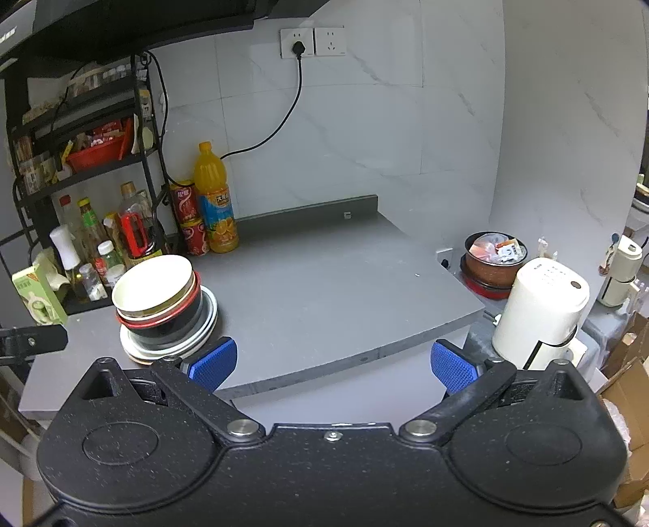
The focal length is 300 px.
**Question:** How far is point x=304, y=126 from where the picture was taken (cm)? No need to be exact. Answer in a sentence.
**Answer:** Seen from the camera, point x=304, y=126 lies at a depth of 72 centimeters.

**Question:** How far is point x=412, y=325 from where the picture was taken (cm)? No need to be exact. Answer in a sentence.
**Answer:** Seen from the camera, point x=412, y=325 lies at a depth of 51 centimeters.

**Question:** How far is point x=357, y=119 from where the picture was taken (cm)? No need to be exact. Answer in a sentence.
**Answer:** Seen from the camera, point x=357, y=119 lies at a depth of 75 centimeters.

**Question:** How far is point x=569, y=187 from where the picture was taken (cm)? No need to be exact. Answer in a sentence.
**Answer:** Seen from the camera, point x=569, y=187 lies at a depth of 72 centimeters.

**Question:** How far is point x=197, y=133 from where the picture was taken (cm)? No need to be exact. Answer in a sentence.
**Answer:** Seen from the camera, point x=197, y=133 lies at a depth of 64 centimeters.

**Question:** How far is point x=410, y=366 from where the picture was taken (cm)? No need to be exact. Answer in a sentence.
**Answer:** Seen from the camera, point x=410, y=366 lies at a depth of 53 centimeters.

